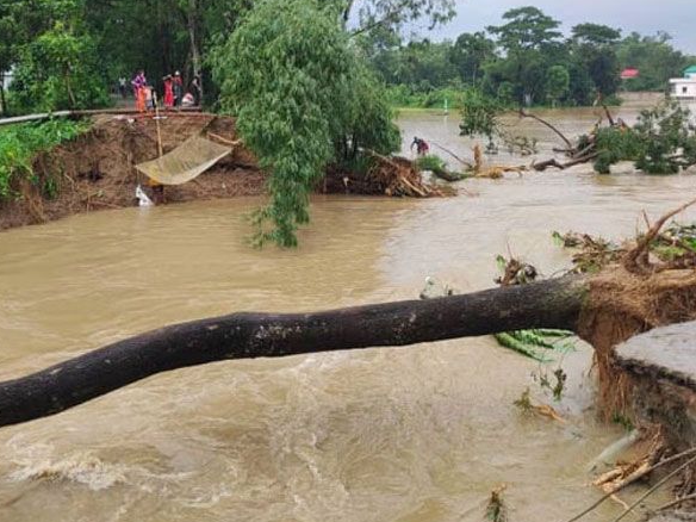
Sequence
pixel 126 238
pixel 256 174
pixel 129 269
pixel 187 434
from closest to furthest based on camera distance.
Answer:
pixel 187 434 → pixel 129 269 → pixel 126 238 → pixel 256 174

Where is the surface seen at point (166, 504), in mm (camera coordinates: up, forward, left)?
(-1638, 5101, 1222)

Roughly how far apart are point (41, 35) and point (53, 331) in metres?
13.8

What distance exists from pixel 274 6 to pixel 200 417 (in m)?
9.23

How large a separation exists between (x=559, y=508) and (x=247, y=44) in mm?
10505

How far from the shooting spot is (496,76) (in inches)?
2434

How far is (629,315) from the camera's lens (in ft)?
18.6

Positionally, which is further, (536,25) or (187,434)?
(536,25)

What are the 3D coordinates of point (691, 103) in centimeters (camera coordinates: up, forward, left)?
(1467, 6896, -3192)

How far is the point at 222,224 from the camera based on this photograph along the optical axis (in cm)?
1599

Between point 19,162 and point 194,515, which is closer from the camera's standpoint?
point 194,515

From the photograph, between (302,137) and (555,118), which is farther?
(555,118)

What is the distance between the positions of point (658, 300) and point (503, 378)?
186 centimetres

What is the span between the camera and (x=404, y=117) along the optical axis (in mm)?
57178

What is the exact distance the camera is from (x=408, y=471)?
5.50 meters

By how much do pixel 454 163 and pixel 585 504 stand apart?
2367 centimetres

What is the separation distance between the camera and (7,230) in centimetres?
1498

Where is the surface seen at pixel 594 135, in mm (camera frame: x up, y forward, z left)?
(4292, 25396, -8396)

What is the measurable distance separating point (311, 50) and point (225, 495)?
375 inches

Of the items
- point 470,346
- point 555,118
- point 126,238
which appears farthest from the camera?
point 555,118

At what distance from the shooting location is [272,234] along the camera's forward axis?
1357 centimetres

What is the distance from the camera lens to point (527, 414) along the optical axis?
20.8 ft

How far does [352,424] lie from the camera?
6.30m
